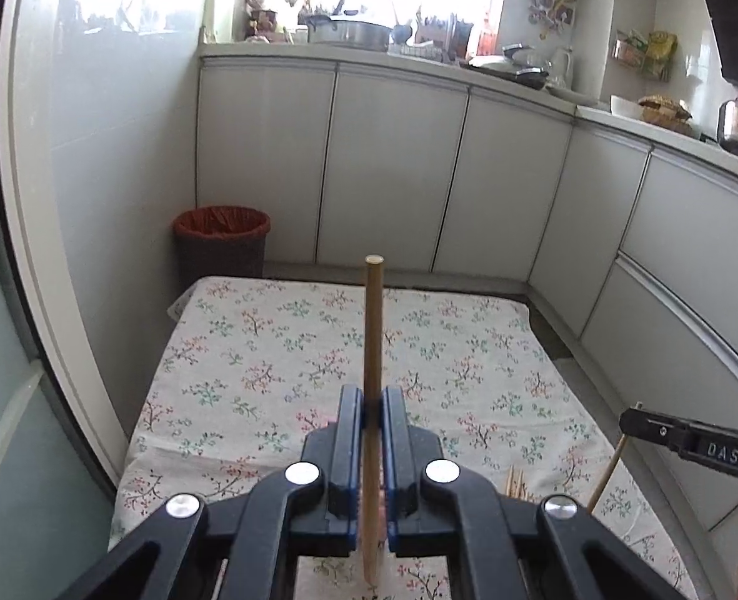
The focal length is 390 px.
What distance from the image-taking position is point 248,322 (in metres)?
0.560

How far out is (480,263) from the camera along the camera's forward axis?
4.374 ft

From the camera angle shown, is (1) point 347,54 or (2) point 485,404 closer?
(2) point 485,404

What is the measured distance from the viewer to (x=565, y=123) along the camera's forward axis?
42.25 inches

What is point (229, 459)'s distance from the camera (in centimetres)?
36.1

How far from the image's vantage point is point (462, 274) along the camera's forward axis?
1.344 meters

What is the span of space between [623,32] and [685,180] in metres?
0.999

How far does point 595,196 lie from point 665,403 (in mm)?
645

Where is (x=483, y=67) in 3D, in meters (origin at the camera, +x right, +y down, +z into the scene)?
(0.390, -0.790, 1.096)

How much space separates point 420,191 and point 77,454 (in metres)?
1.099

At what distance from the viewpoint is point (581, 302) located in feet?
3.532

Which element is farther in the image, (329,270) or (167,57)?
(329,270)

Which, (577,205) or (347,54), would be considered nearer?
(347,54)

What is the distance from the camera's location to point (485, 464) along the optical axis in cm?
40.7

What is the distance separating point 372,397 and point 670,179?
3.291 feet

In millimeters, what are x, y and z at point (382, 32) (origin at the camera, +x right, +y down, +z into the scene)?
(38, -797, 945)

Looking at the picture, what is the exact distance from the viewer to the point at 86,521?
30.3 centimetres

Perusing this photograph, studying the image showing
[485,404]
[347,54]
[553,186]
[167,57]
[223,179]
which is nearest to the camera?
[485,404]

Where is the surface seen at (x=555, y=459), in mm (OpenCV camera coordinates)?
(234, 200, 413)

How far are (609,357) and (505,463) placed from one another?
74.1 cm

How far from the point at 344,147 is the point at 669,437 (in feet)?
3.506

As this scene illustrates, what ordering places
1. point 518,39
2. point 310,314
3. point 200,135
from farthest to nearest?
1. point 518,39
2. point 200,135
3. point 310,314

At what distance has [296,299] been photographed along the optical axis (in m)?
0.630
